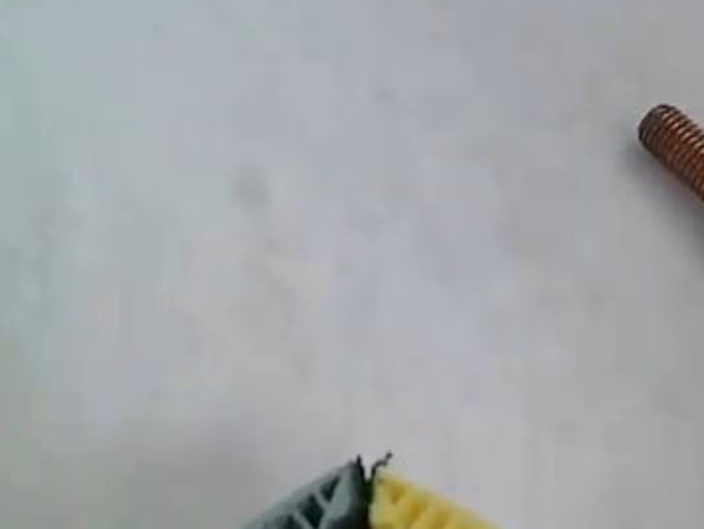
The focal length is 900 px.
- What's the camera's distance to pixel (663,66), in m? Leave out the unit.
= 0.190
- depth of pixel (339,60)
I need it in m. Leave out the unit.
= 0.207
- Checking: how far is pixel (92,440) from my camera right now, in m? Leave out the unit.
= 0.178
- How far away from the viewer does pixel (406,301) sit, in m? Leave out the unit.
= 0.179
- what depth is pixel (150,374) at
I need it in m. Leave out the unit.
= 0.182
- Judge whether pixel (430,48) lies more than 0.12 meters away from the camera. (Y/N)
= Y
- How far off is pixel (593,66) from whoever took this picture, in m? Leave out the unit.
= 0.193
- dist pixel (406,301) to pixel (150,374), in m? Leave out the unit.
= 0.053
